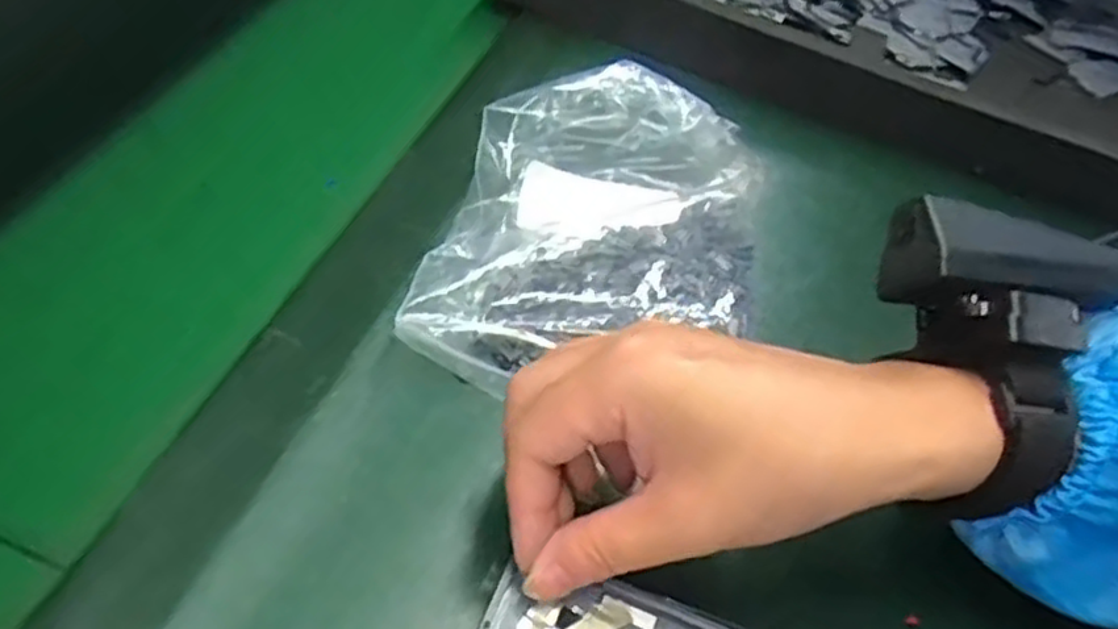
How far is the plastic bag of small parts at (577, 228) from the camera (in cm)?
37.5
